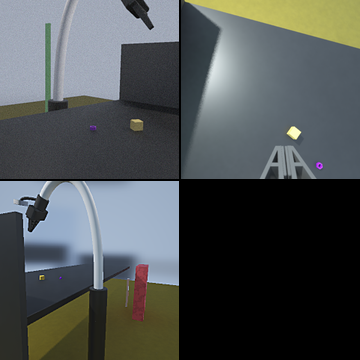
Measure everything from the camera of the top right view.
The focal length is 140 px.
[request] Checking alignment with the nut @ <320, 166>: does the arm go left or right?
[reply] Looks like right.
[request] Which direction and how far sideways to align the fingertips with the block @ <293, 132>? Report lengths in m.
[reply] From here, 0.054 m to the right.
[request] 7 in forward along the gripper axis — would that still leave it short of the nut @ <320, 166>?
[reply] Yes.
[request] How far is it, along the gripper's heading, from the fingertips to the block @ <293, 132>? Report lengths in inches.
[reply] Close to 9.5 in.
